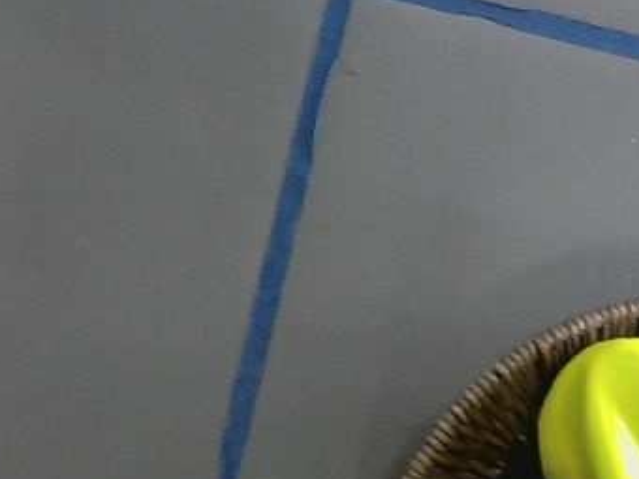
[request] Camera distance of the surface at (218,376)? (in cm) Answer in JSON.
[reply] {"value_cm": 34.0}
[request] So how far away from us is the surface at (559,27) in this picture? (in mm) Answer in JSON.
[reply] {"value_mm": 357}
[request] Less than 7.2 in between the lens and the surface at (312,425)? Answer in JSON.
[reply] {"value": false}
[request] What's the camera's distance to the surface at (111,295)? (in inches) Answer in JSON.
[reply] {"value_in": 13.4}
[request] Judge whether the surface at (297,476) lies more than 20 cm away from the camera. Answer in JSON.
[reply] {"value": true}
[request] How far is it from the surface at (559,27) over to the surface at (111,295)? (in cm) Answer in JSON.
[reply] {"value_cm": 21.0}
